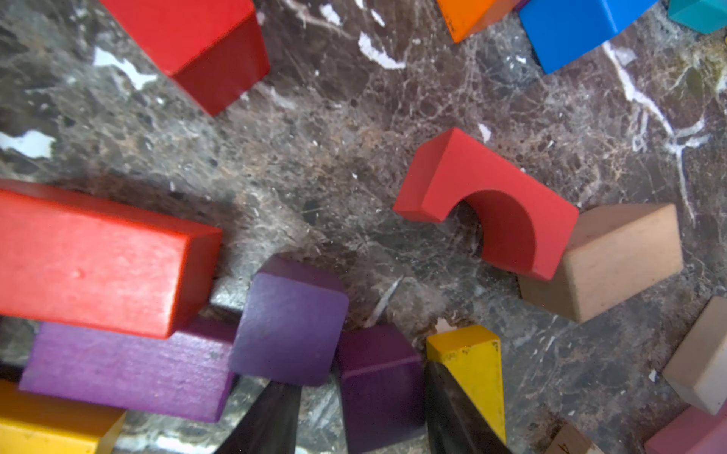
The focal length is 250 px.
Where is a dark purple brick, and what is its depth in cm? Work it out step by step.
Location: (379, 393)
Endpoints: (340, 393), (424, 381)
Apparent size = √((424 − 340)² + (393 − 381)²) = 85 px
True size ≈ 3.0 cm
Distance from the camera = focal length × true size / apparent size = 250 × 3.0 / 85 = 8.8 cm
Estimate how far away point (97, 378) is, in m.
0.080
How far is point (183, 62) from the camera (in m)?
0.067
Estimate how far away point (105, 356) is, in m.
0.080
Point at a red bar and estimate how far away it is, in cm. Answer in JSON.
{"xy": [90, 259], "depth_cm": 6.7}
